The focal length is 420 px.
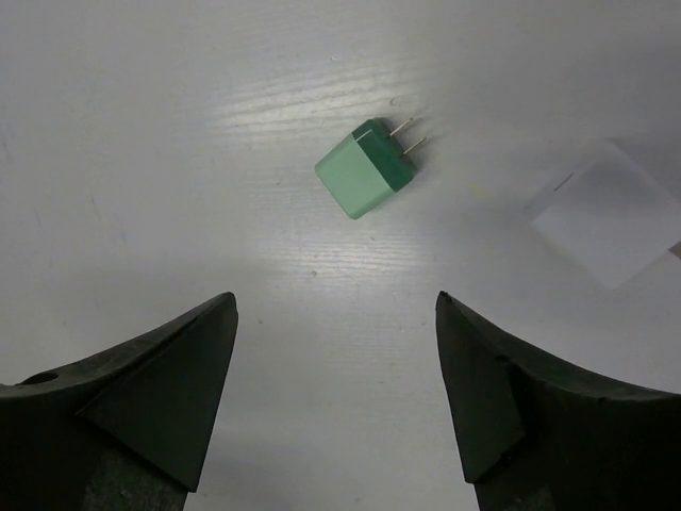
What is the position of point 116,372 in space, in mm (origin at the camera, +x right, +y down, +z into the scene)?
(-46, 23, 81)

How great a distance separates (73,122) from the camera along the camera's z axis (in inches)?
11.94

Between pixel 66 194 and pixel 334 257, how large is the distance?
0.225m

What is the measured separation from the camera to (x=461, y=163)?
0.239 metres

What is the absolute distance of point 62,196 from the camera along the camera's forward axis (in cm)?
33.0

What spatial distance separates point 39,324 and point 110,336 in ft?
0.269

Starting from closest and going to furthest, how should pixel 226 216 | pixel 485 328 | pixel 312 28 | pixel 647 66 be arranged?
pixel 485 328 < pixel 647 66 < pixel 312 28 < pixel 226 216

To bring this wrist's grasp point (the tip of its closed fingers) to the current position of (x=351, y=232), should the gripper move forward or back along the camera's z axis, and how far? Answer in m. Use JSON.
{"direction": "forward", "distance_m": 0.123}

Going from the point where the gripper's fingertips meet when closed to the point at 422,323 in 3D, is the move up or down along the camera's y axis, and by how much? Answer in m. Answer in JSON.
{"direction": "down", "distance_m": 0.028}

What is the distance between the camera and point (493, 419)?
89 mm

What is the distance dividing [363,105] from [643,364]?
0.748 feet

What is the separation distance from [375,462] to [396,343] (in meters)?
0.113

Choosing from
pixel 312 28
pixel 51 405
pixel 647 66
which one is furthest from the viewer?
pixel 312 28

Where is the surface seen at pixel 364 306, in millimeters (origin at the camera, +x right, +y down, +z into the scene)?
(11, 36, 287)

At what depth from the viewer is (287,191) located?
275 mm

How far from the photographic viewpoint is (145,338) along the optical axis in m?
0.103

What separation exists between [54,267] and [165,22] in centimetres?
23.3

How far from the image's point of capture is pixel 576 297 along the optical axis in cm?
24.7

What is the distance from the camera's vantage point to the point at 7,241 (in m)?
0.363

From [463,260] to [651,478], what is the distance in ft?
0.705

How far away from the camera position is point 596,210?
20.0cm

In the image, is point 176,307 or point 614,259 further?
point 176,307

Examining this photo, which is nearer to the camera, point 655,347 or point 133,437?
point 133,437

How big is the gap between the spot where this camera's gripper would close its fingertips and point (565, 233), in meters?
0.131

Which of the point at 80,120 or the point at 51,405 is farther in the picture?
the point at 80,120

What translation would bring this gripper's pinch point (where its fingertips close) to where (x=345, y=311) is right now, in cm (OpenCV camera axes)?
(0.3, 2.2, 14.4)

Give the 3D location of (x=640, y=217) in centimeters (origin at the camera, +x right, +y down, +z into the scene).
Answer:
(13.8, -1.7, 19.6)
